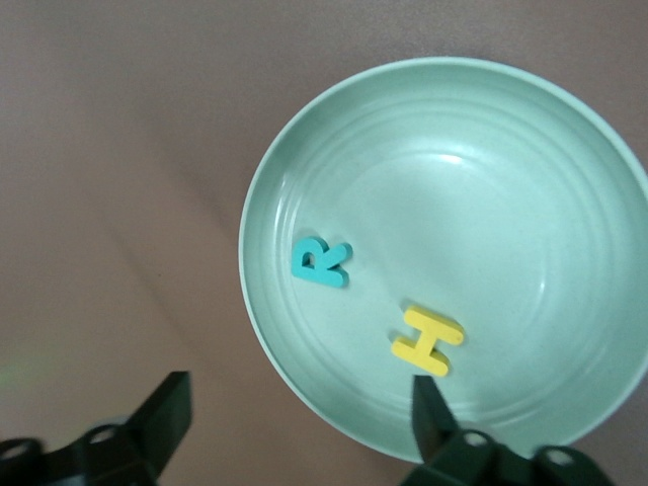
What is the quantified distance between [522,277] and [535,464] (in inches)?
4.26

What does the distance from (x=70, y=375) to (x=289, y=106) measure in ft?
1.080

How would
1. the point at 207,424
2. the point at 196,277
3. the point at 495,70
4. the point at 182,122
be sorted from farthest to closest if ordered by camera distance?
the point at 207,424 > the point at 196,277 > the point at 182,122 > the point at 495,70

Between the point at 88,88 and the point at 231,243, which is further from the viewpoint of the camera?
the point at 88,88

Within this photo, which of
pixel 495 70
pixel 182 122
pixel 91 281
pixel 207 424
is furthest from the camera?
pixel 91 281

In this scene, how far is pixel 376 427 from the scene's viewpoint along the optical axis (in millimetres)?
218

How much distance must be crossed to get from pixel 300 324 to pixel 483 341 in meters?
0.105

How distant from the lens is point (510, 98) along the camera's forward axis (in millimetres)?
168

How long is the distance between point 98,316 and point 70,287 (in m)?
0.039

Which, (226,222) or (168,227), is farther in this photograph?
(168,227)

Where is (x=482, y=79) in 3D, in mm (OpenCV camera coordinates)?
(67, -72, 168)

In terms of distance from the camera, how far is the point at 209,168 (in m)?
0.258

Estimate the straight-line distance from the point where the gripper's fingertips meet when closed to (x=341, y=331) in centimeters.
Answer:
7.4

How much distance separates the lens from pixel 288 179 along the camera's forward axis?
221 mm

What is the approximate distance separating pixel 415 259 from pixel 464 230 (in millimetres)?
29

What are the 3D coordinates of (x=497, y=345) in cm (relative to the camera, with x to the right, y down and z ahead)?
(8.8, 5.1, 20.0)

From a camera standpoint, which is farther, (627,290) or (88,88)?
(88,88)

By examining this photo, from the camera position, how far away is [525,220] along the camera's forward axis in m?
0.186

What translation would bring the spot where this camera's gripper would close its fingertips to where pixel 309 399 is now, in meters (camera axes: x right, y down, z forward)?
(0.000, 0.025, 0.061)

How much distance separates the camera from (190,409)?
0.153 meters

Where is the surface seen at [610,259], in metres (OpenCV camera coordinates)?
(0.122, 0.005, 0.168)

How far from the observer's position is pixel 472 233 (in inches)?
7.73

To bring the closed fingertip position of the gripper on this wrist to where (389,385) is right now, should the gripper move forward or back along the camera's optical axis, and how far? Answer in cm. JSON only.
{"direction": "forward", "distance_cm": 6.2}

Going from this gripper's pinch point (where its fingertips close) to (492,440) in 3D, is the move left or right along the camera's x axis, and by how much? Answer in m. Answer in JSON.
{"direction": "right", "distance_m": 0.055}

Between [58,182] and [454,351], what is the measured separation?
32.8cm

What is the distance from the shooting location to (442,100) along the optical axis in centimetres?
18.4

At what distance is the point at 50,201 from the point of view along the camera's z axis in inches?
12.95
